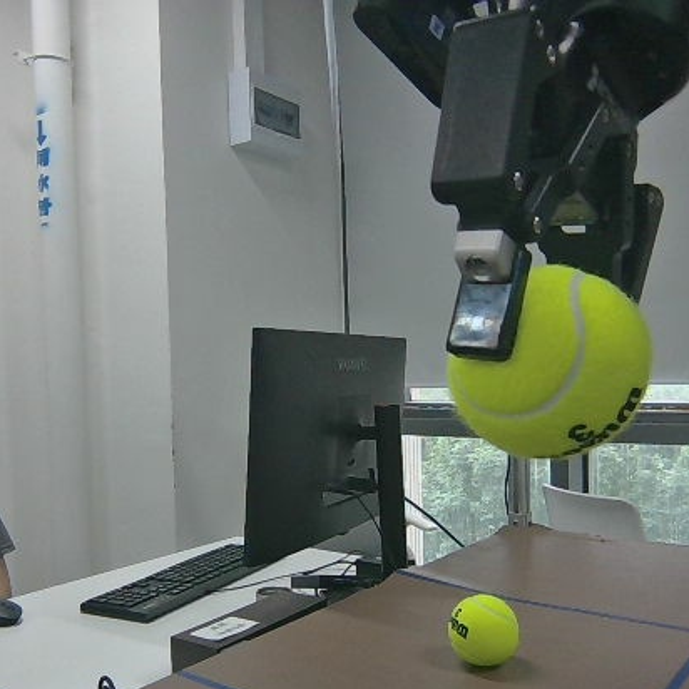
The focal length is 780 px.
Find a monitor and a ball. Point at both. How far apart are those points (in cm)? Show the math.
Monitor: pixel (326, 388), depth ≈ 116.5 cm
Ball: pixel (572, 383), depth ≈ 25.1 cm
Gap in the image plane ≈ 7.1 cm
Depth gap = 116.5 - 25.1 = 91.4 cm
Total distance = √(gap in the image plane² + depth gap²) = √(7.1² + 91.4²) = 91.7 cm
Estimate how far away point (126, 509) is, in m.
2.534
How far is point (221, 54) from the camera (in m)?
2.603
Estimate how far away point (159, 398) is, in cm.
242.4
